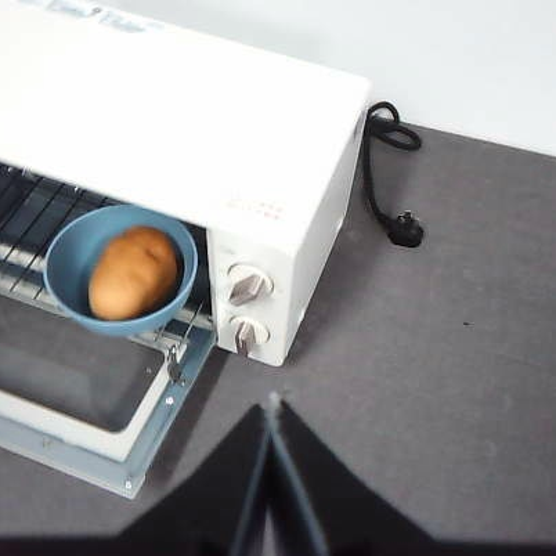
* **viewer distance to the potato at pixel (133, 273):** 0.481 meters
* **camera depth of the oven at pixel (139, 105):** 0.502 meters
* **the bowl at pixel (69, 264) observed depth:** 0.512 meters
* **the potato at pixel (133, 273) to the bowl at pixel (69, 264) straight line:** 0.067 meters
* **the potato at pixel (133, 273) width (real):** 0.070 meters
